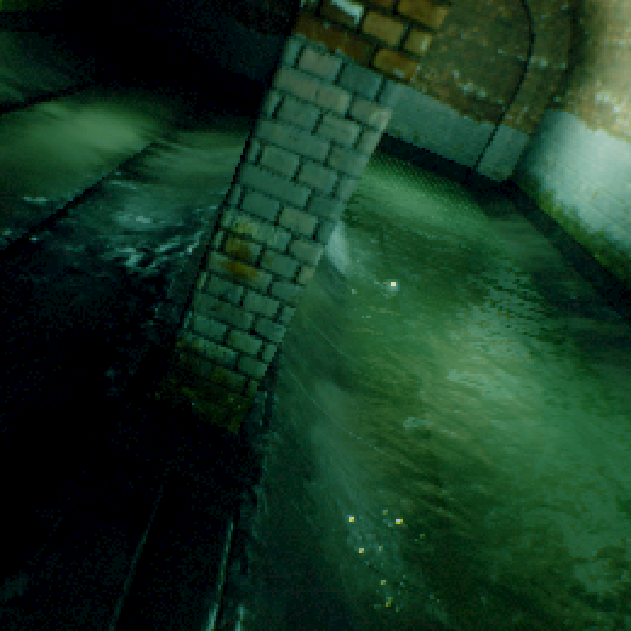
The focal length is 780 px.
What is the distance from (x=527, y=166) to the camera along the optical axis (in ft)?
55.4

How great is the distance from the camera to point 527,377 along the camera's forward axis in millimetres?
8245

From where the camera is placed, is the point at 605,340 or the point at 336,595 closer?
the point at 336,595

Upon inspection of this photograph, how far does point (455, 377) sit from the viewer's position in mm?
7354

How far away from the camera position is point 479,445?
245 inches

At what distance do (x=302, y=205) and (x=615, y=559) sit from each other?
379 centimetres

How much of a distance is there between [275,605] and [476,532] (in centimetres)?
231

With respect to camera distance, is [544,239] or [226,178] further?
[544,239]

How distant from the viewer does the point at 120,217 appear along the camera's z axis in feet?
22.8

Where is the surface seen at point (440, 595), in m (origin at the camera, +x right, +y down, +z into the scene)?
(0.59, 1.40, 4.00)

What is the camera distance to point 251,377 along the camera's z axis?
327 centimetres

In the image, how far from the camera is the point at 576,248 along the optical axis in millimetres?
12650

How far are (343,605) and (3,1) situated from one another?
11.1 meters

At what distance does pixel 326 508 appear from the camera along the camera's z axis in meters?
4.01

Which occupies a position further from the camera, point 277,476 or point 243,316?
point 277,476

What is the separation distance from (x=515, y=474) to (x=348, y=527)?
2357 millimetres

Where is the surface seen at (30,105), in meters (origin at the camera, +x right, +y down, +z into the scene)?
(-3.80, -2.78, 9.86)

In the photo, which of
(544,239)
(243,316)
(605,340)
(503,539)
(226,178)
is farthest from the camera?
(544,239)

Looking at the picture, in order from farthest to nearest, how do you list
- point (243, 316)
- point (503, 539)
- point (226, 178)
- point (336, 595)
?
point (226, 178)
point (503, 539)
point (336, 595)
point (243, 316)

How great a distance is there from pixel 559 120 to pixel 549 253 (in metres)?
4.39

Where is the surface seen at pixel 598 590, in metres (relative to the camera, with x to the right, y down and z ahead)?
(1.67, 1.68, 5.02)

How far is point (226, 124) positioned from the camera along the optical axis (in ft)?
43.7

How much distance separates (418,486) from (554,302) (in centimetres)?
658
